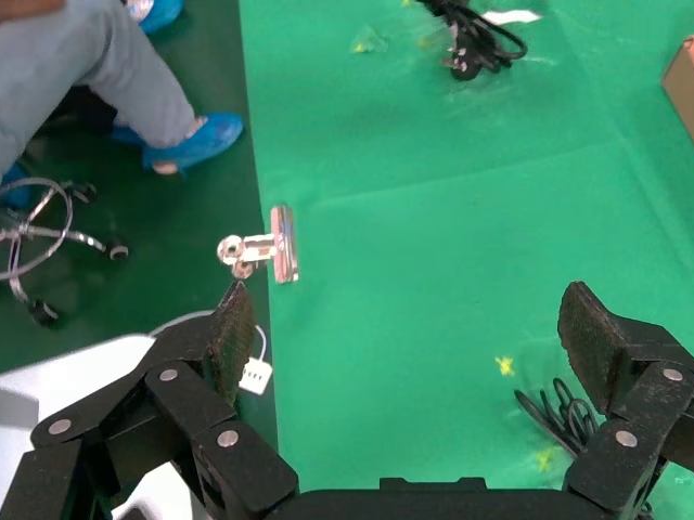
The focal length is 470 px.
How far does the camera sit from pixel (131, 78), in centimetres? 105.5
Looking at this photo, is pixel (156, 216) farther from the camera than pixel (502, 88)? Yes
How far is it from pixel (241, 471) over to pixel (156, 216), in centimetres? 130.2
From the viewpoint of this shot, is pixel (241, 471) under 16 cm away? Yes
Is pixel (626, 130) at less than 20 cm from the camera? No
